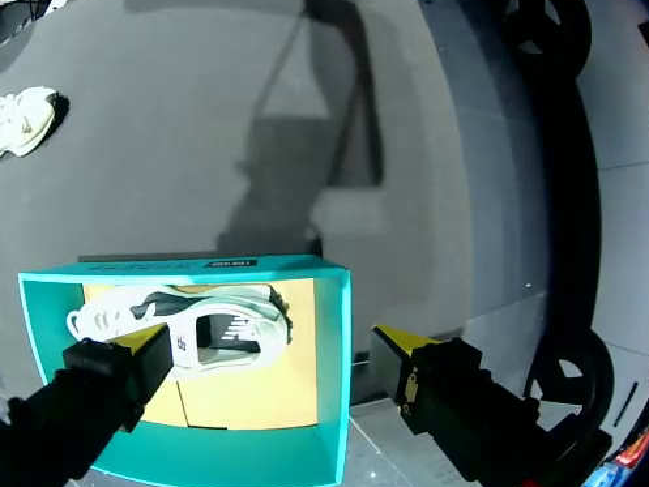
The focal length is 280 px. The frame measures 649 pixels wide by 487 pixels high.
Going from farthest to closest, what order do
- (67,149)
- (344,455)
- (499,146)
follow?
(499,146)
(67,149)
(344,455)

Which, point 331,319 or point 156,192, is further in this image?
point 156,192

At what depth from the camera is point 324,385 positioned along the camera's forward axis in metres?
0.34

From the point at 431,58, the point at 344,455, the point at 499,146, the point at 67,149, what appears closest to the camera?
the point at 344,455

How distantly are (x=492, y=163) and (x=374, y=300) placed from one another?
1358mm

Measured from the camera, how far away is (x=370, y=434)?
0.30m

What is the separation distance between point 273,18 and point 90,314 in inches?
20.94

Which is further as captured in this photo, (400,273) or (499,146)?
(499,146)

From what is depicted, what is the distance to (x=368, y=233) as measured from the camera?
0.40 m

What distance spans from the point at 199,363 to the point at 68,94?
50.1cm

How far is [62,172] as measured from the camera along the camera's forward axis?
0.28 meters

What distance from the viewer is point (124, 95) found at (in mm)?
302

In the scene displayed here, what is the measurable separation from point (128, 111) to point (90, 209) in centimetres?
16.3

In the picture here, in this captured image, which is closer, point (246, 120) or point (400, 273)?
point (246, 120)

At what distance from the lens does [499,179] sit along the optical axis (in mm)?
1312

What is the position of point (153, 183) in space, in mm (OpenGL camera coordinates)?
(-235, 83, -324)

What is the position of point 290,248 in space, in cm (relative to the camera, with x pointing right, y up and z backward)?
(-4.6, -0.7, -37.1)

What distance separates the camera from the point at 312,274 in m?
0.24

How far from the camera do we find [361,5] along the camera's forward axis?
37.9cm

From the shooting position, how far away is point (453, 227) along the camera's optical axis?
0.43 metres

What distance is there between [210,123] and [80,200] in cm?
24.2

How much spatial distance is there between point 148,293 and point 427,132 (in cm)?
47.4

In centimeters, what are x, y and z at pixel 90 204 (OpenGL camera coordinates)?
(-34.5, 5.5, -30.1)
